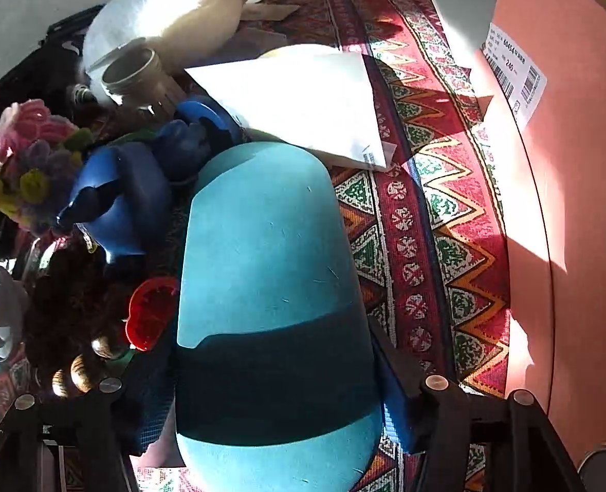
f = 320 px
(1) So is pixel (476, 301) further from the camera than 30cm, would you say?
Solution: No
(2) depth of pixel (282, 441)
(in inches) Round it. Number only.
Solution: 3
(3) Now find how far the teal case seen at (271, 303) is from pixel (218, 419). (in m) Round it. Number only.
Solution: 0.04
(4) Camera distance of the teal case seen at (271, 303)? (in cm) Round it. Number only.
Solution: 9
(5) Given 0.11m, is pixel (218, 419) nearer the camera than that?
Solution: Yes
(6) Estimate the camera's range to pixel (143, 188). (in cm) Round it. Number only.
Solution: 13
